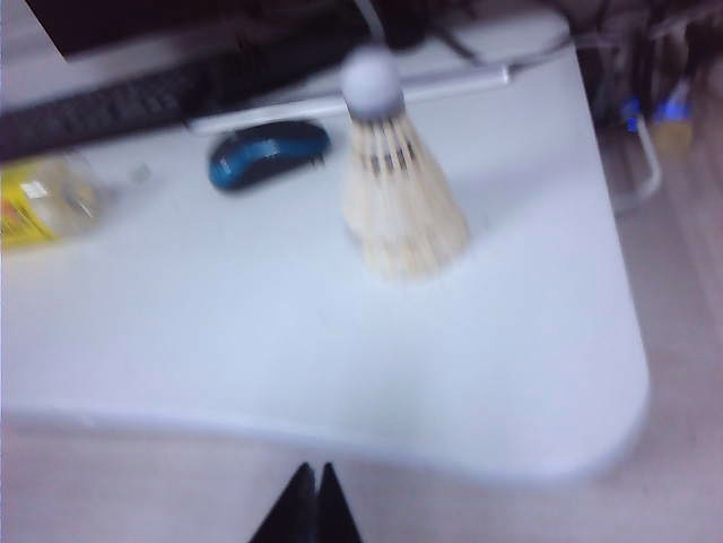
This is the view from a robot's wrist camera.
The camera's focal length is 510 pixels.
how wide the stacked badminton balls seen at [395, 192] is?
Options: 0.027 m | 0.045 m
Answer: 0.045 m
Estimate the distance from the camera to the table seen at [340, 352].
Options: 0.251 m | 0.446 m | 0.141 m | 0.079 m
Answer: 0.251 m
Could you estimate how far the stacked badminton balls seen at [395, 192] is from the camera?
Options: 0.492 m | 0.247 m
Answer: 0.247 m
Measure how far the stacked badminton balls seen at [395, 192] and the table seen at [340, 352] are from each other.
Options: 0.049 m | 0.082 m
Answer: 0.082 m
